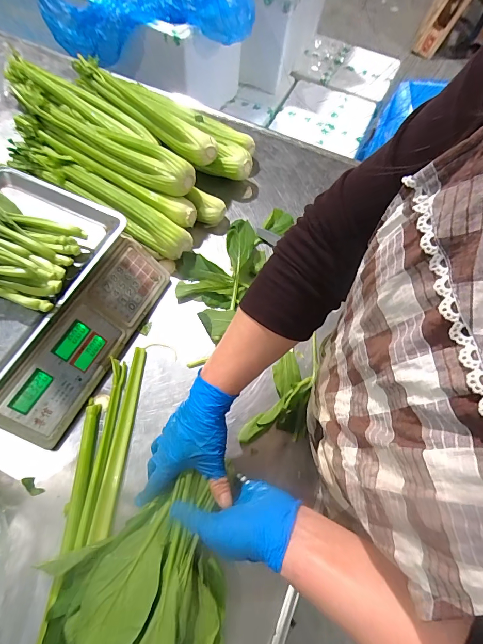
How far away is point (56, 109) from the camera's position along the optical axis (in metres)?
0.686

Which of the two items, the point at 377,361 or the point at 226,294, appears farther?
the point at 226,294

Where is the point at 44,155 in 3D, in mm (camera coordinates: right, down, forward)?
(-399, -337, 706)

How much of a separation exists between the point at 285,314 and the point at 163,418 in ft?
0.887

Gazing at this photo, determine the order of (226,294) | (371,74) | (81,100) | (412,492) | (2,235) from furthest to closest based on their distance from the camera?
1. (371,74)
2. (81,100)
3. (226,294)
4. (2,235)
5. (412,492)

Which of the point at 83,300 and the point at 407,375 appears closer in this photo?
the point at 407,375

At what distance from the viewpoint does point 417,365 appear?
0.220 metres

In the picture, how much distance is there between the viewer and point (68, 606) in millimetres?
393

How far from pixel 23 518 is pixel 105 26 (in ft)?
4.265

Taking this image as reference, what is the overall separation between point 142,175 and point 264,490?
0.562 m

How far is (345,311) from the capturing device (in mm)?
347

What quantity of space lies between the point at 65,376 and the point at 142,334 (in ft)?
0.435

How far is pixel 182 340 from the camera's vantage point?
0.585m

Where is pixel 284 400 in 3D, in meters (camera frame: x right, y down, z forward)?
(0.067, 0.122, 0.540)

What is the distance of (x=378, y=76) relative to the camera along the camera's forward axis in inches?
62.52

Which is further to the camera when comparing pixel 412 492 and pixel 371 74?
pixel 371 74

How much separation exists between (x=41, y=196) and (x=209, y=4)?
2.857ft

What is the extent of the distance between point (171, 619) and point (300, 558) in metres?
0.169

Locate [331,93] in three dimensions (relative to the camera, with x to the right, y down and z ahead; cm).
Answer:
(39.2, -99.4, 151.6)

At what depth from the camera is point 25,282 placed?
0.464 m

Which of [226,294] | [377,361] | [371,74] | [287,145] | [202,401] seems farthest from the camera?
[371,74]

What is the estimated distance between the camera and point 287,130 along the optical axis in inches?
55.46

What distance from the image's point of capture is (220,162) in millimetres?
707
